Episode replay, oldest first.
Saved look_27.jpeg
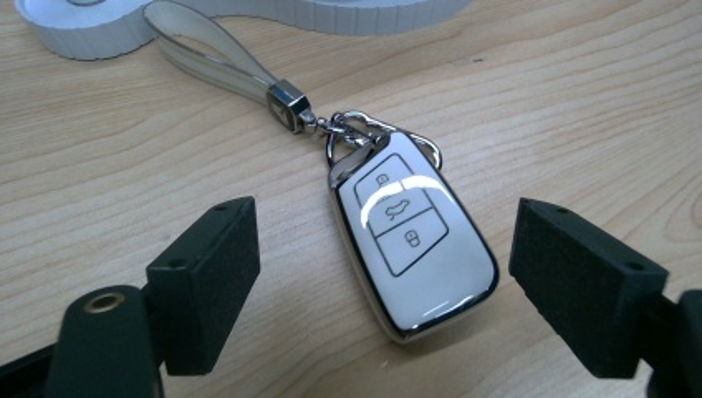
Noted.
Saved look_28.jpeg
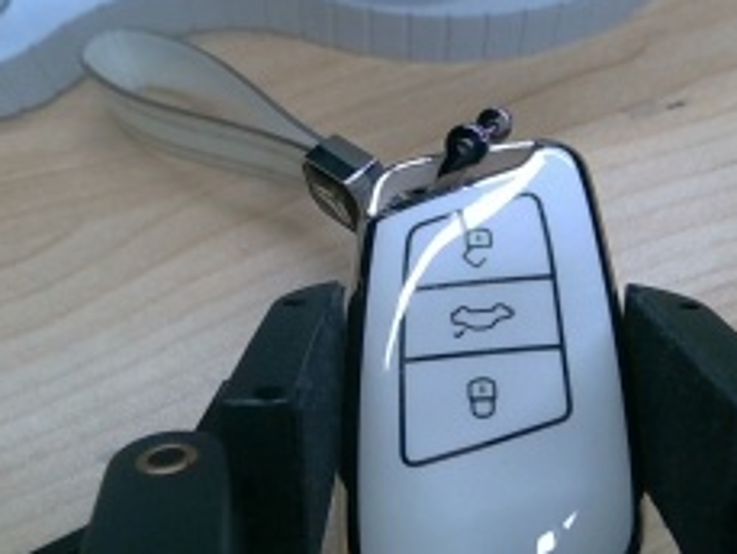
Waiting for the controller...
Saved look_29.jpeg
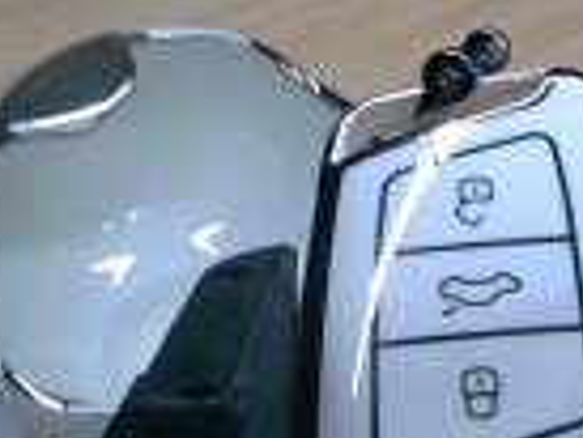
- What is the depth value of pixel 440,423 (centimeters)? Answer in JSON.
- {"value_cm": 9.2}
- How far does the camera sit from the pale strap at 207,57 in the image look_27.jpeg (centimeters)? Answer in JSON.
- {"value_cm": 14.7}
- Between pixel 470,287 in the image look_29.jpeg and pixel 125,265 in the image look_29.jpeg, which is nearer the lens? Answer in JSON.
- {"value": "pixel 470,287 in the image look_29.jpeg"}
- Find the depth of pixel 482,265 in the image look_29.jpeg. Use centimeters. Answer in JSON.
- {"value_cm": 10.5}
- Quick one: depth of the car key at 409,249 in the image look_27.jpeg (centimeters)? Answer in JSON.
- {"value_cm": 11.0}
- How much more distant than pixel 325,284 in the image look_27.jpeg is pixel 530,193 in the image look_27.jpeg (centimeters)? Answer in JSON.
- {"value_cm": 2.1}
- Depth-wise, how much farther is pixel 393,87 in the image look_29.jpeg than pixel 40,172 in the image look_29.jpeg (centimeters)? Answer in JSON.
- {"value_cm": 17.2}
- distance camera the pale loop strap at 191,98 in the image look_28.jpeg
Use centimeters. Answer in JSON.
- {"value_cm": 17.5}
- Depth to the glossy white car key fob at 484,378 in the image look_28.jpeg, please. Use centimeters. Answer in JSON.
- {"value_cm": 9.3}
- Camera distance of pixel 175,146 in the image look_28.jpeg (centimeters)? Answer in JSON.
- {"value_cm": 17.6}
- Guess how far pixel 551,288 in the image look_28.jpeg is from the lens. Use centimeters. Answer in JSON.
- {"value_cm": 10.1}
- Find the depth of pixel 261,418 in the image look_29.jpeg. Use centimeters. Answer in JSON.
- {"value_cm": 8.0}
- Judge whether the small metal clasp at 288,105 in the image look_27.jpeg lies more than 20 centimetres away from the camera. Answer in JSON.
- {"value": false}
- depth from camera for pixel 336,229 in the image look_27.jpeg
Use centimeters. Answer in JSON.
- {"value_cm": 13.2}
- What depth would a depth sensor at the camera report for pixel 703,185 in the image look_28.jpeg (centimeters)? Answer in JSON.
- {"value_cm": 16.8}
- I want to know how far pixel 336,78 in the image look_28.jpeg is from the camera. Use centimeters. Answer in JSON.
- {"value_cm": 18.9}
